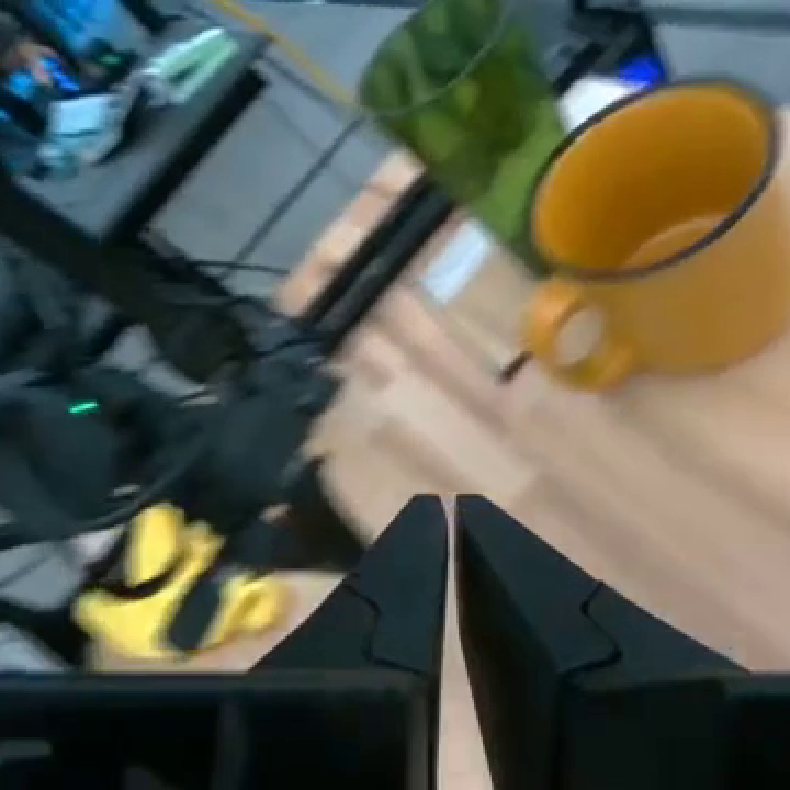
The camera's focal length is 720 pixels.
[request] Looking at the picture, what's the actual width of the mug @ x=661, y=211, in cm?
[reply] 10.3 centimetres
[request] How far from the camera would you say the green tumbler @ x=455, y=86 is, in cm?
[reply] 34.7 centimetres
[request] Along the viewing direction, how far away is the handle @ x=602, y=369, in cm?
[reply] 35.3 centimetres
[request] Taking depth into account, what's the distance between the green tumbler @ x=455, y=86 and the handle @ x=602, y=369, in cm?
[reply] 15.5 centimetres
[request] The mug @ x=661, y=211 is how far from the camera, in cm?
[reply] 36.3 centimetres
